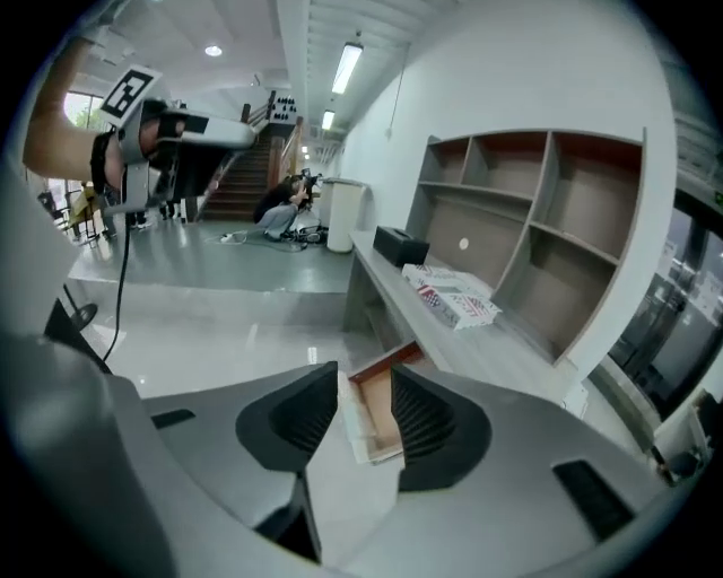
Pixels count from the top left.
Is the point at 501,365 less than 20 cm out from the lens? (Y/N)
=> N
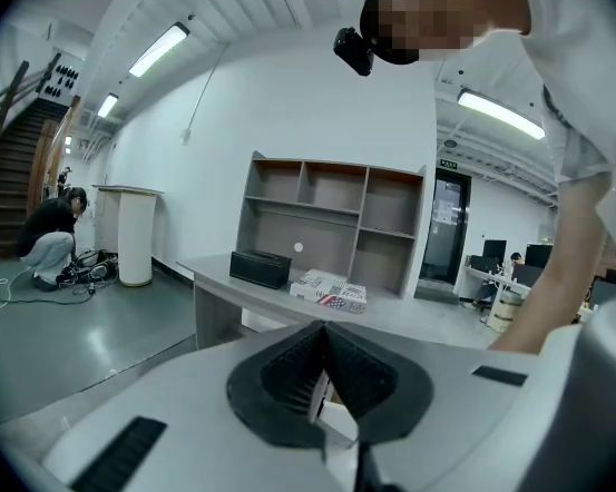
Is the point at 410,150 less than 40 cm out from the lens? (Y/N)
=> N
